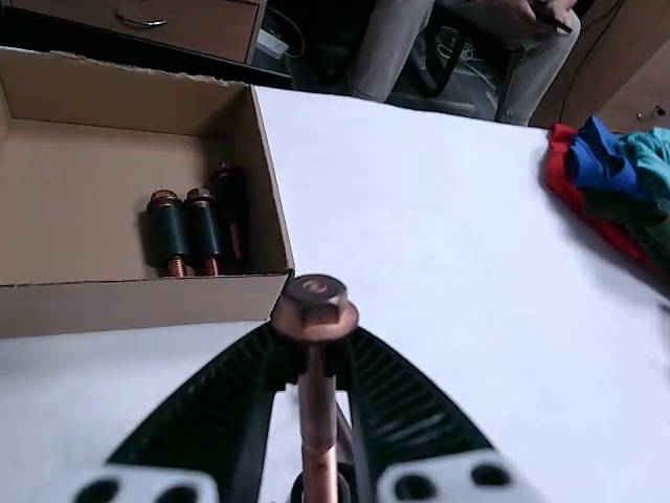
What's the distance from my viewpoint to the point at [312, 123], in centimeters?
40.7 centimeters
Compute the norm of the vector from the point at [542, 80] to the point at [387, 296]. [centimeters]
146.3 centimeters
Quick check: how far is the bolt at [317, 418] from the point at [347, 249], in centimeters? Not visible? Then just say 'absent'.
22.3 centimeters
